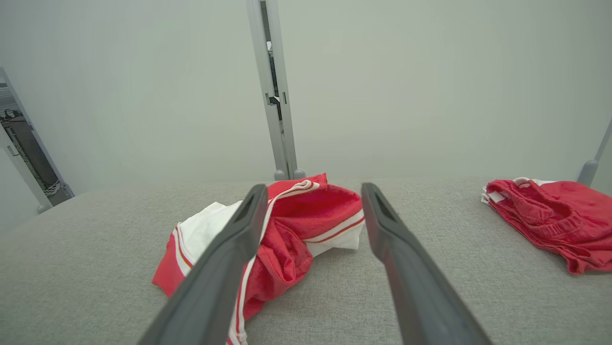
The z-distance from the camera to the garment located at (296,230) is 22.2 cm.
From the viewpoint of this photo, point (324,81) is 68.9 cm away.
Seen from the camera, point (527,51) lies at a depth of 59.3 cm.
From the camera's viewpoint, the farther of point (510,233) and point (458,52) is point (458,52).
The distance between the lens and point (471,93) is 65.1 cm.
